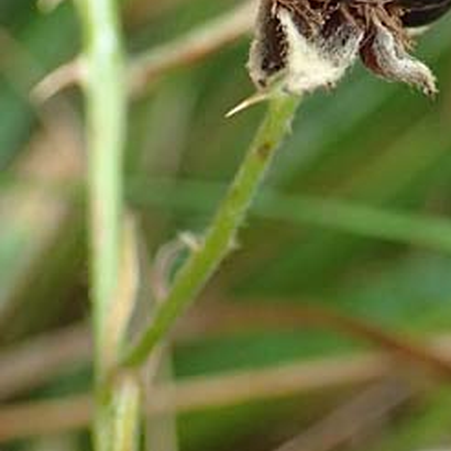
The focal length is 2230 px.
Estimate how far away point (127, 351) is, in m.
0.124
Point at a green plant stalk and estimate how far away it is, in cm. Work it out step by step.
Location: (217, 230)
Endpoints: (136, 365), (294, 98)
Span in pixels = √((294 - 136)² + (365 - 98)²) = 310 px
Actual span ≈ 1.6 cm
Distance from the camera = focal length × actual span / span in pixels = 2230 × 1.6 / 310 = 11.5 cm
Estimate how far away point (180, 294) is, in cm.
11.7
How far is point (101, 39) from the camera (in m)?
0.144
